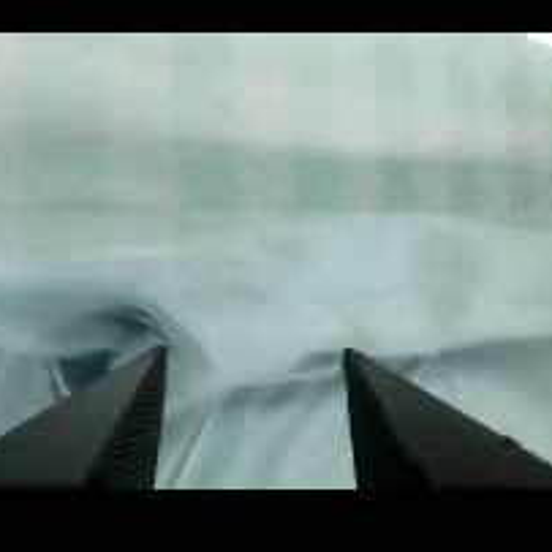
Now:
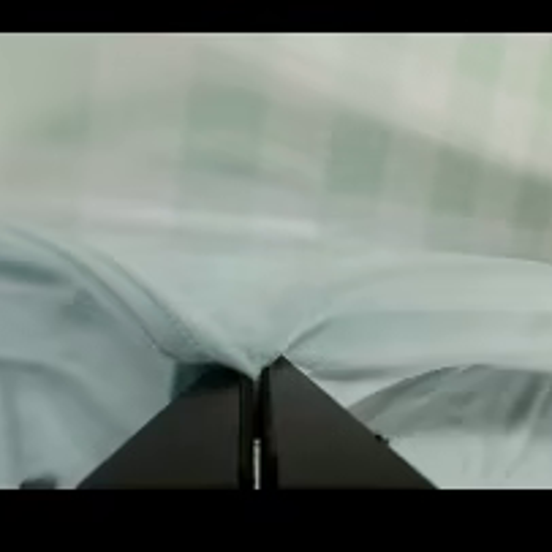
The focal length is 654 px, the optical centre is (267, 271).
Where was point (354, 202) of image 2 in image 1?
[217, 216]
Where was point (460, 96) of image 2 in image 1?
[297, 103]
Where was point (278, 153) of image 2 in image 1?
[127, 185]
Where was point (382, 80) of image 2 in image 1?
[214, 102]
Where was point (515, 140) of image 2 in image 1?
[364, 132]
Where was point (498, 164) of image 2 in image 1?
[354, 156]
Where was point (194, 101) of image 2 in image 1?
[31, 154]
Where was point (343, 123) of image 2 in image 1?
[186, 147]
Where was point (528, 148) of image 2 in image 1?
[380, 136]
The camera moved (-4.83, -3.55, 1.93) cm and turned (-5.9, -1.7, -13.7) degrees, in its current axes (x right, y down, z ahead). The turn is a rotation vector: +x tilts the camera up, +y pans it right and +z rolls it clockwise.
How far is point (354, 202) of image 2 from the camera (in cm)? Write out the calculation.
Same point in image 1: (217, 216)
Lens distortion: small
Corrected for the turn = (217, 216) rotated by (5.9, 1.7, 13.7) degrees = (258, 140)
Shift in x = 258 - 354 = -96 px
Pixels from centre = 258 - 267 = -9 px
Depth = (focal length × move right - pixels from centre × move ahead) / shift = (654 × (-4.83) - (-9) × 1.93) / (-96) = (-3158.82 - (-17.37)) / (-96) = -3141.45 / (-96) = 32.7 cm
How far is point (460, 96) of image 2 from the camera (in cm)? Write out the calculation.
Same point in image 1: (297, 103)
Lens distortion: small
Corrected for the turn = (297, 103) rotated by (5.9, 1.7, 13.7) degrees = (366, 44)
Shift in x = 366 - 460 = -94 px
Pixels from centre = 366 - 267 = 99 px
Depth = (focal length × move right - pixels from centre × move ahead) / shift = (654 × (-4.83) - 99 × 1.93) / (-94) = (-3158.82 - 191.07) / (-94) = -3349.89 / (-94) = 35.6 cm
